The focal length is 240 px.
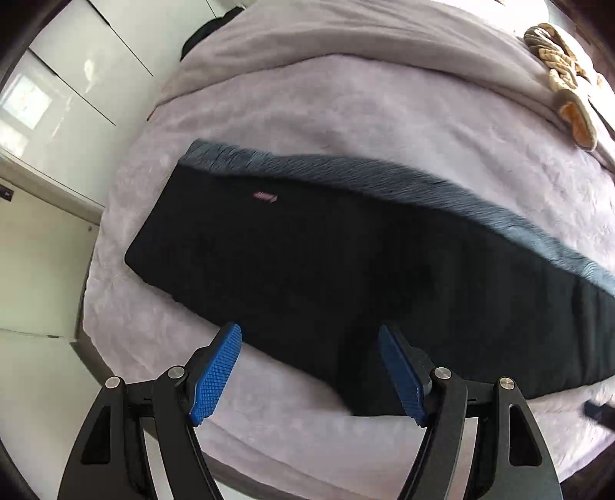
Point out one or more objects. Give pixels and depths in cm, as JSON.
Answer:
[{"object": "pants", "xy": [346, 269], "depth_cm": 18.3}, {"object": "bed", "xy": [346, 127], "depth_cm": 21.6}]

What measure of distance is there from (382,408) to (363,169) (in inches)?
8.03

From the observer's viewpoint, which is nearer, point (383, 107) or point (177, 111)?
point (383, 107)

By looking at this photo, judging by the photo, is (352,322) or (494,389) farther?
(352,322)

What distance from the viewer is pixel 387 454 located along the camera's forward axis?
0.142 metres

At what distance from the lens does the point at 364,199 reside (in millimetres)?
197

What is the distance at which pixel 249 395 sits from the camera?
17.6 cm

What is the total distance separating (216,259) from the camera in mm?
211

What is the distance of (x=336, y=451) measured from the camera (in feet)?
0.496

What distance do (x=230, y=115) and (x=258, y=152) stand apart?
93 millimetres

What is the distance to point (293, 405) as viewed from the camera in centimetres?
16.8

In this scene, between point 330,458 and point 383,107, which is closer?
point 330,458

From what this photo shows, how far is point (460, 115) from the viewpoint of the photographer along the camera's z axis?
20.3 cm

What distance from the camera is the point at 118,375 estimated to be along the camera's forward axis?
228 millimetres

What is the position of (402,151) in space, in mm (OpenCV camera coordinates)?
(92, -108, 200)

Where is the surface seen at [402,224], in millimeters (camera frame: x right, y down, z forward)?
(78, -31, 183)

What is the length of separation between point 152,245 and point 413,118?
12.93 inches

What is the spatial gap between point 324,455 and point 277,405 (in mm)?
62
